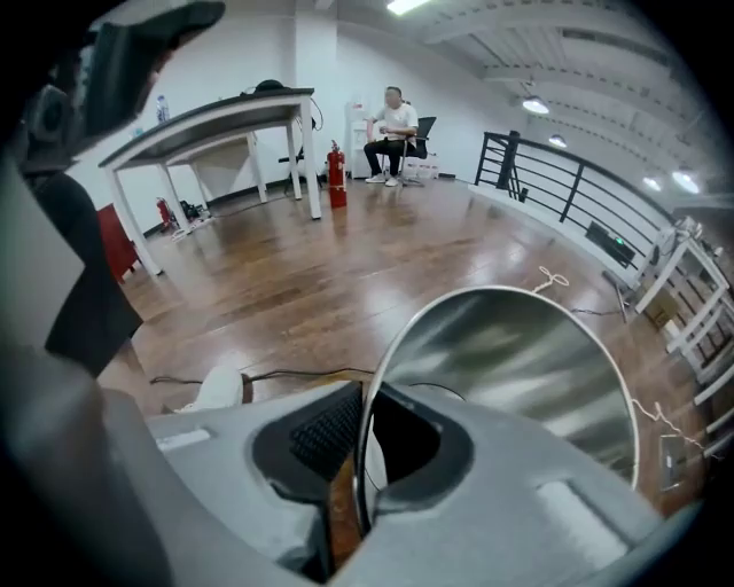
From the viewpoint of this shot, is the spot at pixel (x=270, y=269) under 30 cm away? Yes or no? no
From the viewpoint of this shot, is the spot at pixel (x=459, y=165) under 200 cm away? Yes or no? no
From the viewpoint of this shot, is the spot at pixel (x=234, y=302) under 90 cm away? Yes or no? yes
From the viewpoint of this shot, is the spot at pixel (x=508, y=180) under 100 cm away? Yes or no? no
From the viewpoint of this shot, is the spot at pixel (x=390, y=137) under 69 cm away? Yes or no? no
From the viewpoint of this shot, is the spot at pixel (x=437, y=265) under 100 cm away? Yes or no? yes
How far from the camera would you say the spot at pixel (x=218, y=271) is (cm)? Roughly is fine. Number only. 64
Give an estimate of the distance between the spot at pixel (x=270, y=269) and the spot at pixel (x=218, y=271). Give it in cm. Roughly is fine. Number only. 29
